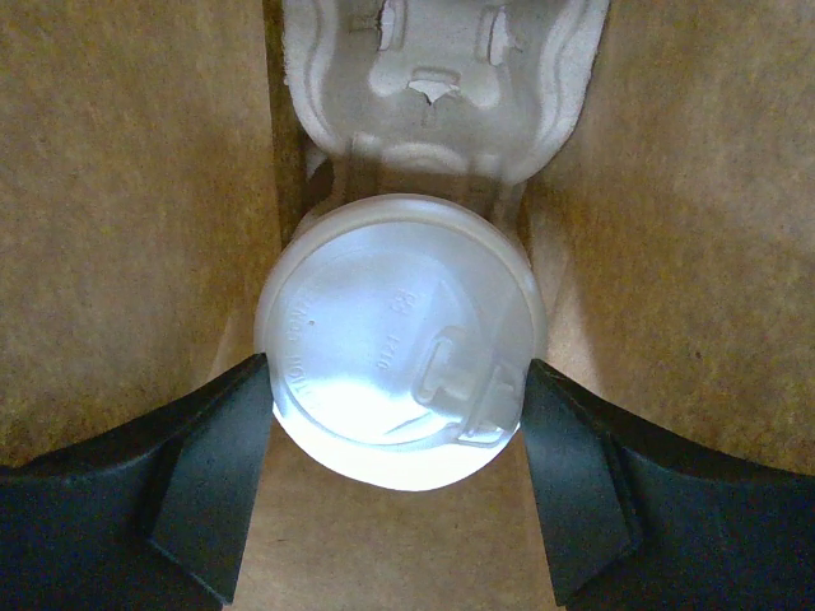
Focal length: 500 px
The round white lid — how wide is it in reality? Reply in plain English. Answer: About 0.072 meters.
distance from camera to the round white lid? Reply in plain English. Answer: Roughly 0.129 meters.
